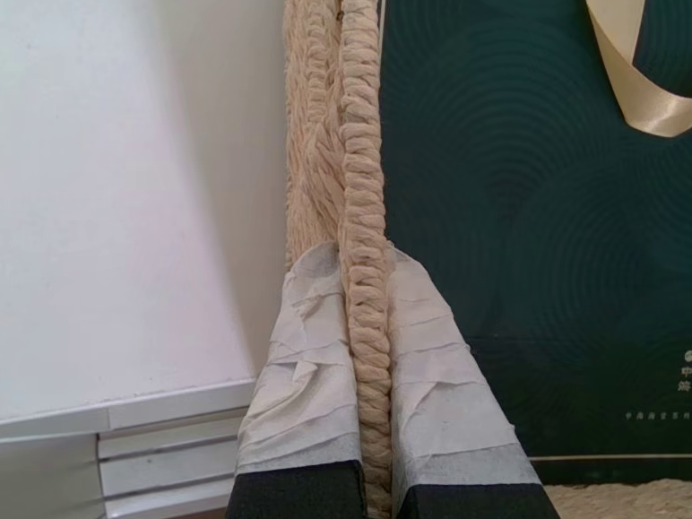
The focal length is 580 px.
the camera and point (653, 506) more than 150 mm apart? Yes or no? Yes
Point (570, 333): more than 400 mm from the lens or not? Yes or no? No
Guess how far point (533, 366) is from the lens. Report lengths in millimeters. About 209 mm
I'd like to know the distance between point (653, 506) and point (421, 63). Report lengths in millimeters. About 170 mm
What is the direct line distance between point (672, 62) and point (533, 366) (millimeters)? About 117 mm
